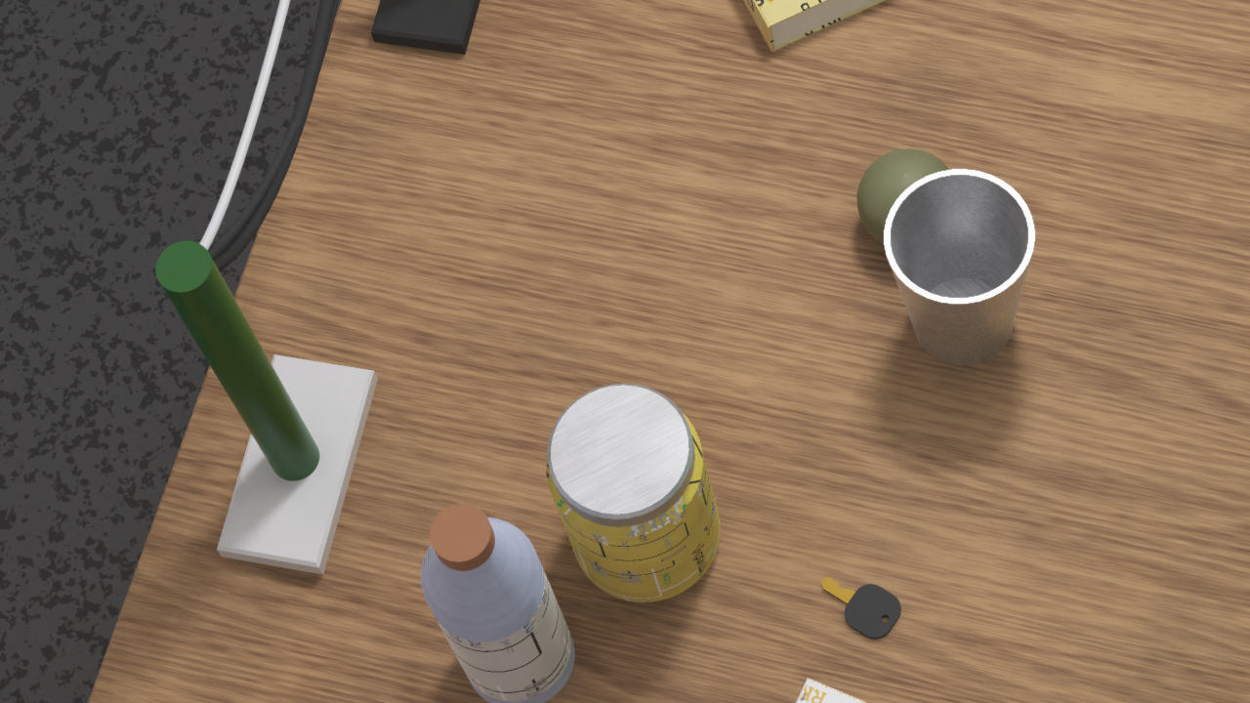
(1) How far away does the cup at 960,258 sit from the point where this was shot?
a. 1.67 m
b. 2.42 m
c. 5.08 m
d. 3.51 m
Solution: a.
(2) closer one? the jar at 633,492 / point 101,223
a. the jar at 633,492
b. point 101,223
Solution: a.
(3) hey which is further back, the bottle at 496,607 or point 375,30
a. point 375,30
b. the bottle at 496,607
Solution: a.
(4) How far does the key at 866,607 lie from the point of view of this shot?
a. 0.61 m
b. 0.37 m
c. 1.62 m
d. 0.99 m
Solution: c.
